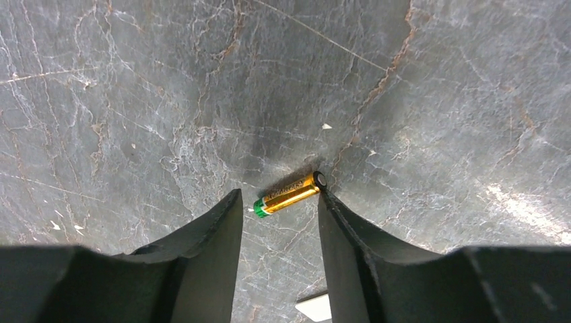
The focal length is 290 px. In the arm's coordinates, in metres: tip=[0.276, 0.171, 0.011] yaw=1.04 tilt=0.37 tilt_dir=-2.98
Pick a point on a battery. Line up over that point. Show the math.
Battery: pixel (310, 185)
Where the gripper would land: (282, 192)
Error right in the picture ~ 0.015 m
Error up in the picture ~ 0.008 m
Picture right, in the arm's axes = (cos(yaw), sin(yaw)) = (cos(1.04), sin(1.04)) = (0.506, 0.862)
Picture up, in the arm's axes = (-sin(yaw), cos(yaw)) = (-0.862, 0.506)
Move = error right * picture right + error up * picture up = 0.015 * (0.506, 0.862) + 0.008 * (-0.862, 0.506) = (0.001, 0.017) m
Target = tip + move = (0.276, 0.171) + (0.001, 0.017) = (0.277, 0.188) m
Length of the move = sqrt(0.001**2 + 0.017**2) = 0.017 m
Lined up already (within 0.02 m)? 0.017 < 0.02, so yes
